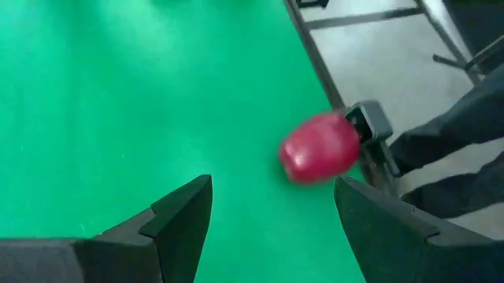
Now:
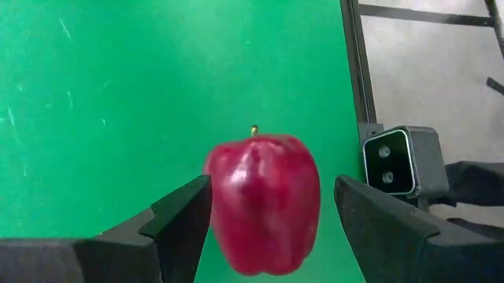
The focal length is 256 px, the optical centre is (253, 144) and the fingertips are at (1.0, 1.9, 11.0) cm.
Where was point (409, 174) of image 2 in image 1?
[370, 131]
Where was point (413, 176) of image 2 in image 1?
[372, 131]
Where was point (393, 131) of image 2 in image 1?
[354, 107]
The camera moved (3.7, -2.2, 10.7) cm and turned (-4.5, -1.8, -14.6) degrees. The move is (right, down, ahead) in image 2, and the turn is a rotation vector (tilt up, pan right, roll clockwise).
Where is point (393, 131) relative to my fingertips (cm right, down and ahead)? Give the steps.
Match in image 1: (354, 107)
Lens distortion: small
Corrected for the turn = (354, 107) rotated by (4.5, 1.8, 14.6) degrees = (373, 114)
Parallax in x = 373 - 393 = -20 px
Pixels from centre = 373 - 253 = 120 px
Depth = (focal length × move right - pixels from centre × move ahead) / parallax = (256 × 3.7 - 120 × 10.7) / (-20) = (947.2 - 1284) / (-20) = -336.8 / (-20) = 16.8 cm
Right of the camera = (x - centre x) × depth / focal length = (393 - 253) × 16.8 / 256 = 9.2 cm
Down from the camera = (y - centre y) × depth / focal length = (131 - 144) × 16.8 / 256 = -0.9 cm
From the fingertips = (right, down, depth) - fingertips = (9.2, -0.9, 16.8) - (1.0, 1.9, 11.0) = (8.2, -2.8, 5.8) cm
If I closed now, would that point be between the fingertips? no
